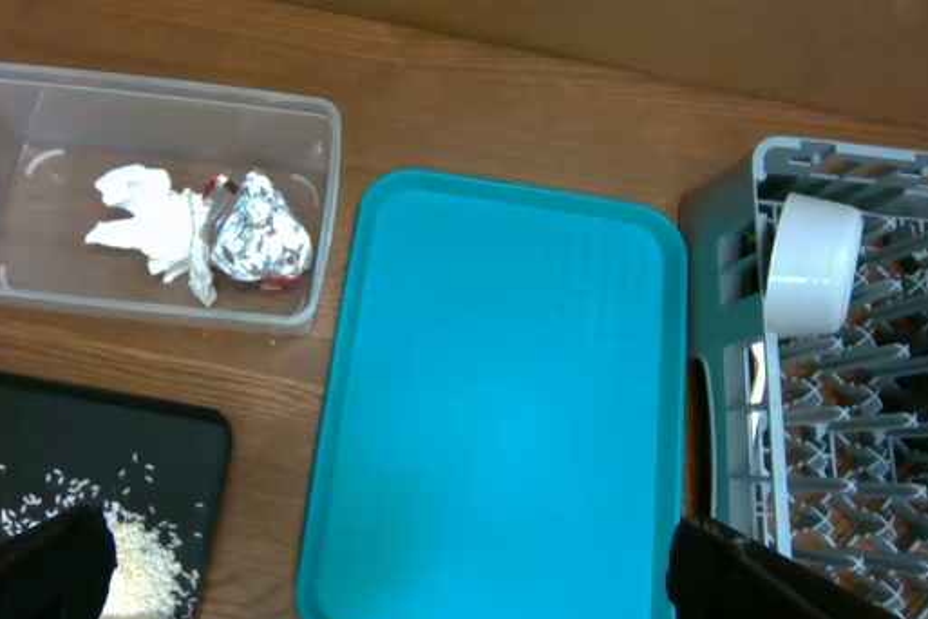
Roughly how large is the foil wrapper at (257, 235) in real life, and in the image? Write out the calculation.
Actual size ≈ 9.8 cm
Opposite edges: (248, 173), (266, 287)
Apparent size = √((266 - 248)² + (287 - 173)²) = 115 px
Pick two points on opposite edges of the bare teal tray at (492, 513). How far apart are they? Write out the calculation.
Actual size ≈ 30.9 cm
Opposite edges: (325, 407), (683, 426)
Apparent size = √((683 - 325)² + (426 - 407)²) = 359 px
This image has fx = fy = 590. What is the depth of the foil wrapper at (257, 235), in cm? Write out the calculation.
Distance = focal length × actual size / apparent size = 590 × 9.8 / 115 = 50.3 cm
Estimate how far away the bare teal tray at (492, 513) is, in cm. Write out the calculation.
Distance = focal length × actual size / apparent size = 590 × 30.9 / 359 = 50.8 cm
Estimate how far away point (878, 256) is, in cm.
53.7
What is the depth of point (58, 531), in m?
0.081
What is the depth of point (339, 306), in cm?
52.7
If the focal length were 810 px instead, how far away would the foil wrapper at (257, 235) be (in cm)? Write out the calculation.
Distance = focal length × actual size / apparent size = 810 × 9.8 / 115 = 69.0 cm
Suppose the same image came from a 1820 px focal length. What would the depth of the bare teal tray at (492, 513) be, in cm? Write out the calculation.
Distance = focal length × actual size / apparent size = 1820 × 30.9 / 359 = 156.7 cm
